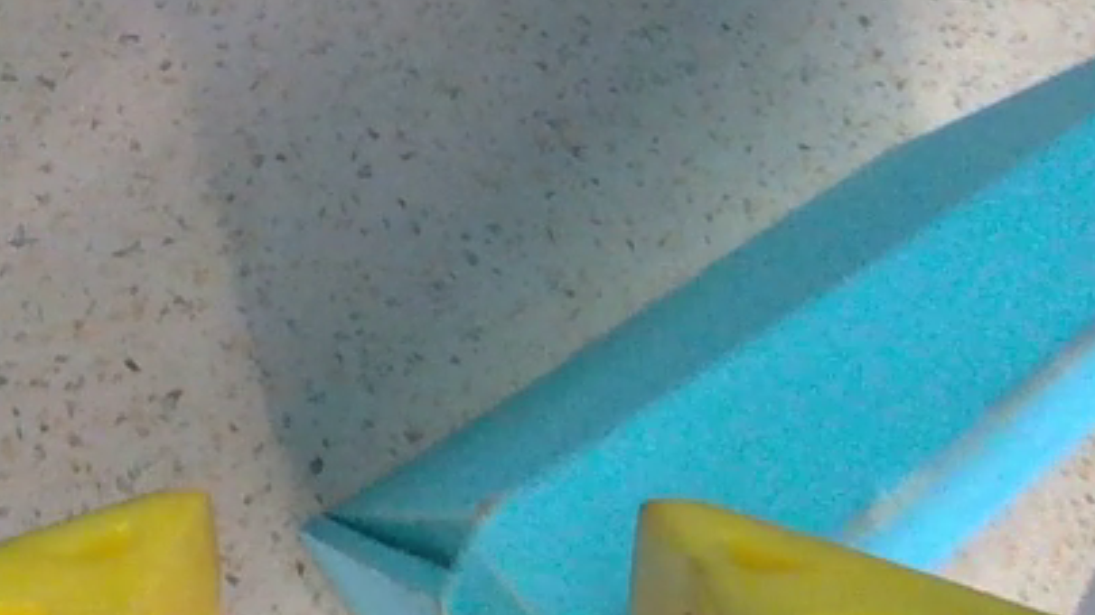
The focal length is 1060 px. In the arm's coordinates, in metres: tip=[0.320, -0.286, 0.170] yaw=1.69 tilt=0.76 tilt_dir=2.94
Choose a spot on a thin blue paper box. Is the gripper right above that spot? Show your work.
Thin blue paper box: pixel (863, 383)
Spot straight below the gripper: (229, 474)
Gap right in the image ~ 0.076 m
Gap up in the image ~ 0.017 m
Image right, in the arm's axes = (cos(yaw), sin(yaw)) = (cos(1.69), sin(1.69)) = (-0.119, 0.993)
Image up, in the arm's axes = (-sin(yaw), cos(yaw)) = (-0.993, -0.119)
Move = gap right * image right + gap up * image up = 0.076 * (-0.119, 0.993) + 0.017 * (-0.993, -0.119) = (-0.026, 0.073) m
New position = tip + move = (0.320, -0.286) + (-0.026, 0.073) = (0.294, -0.213) m
Length of the move = sqrt((-0.026)**2 + 0.073**2) = 0.077 m
Lined up (within 0.02 m)? 0.077 >= 0.02, so no
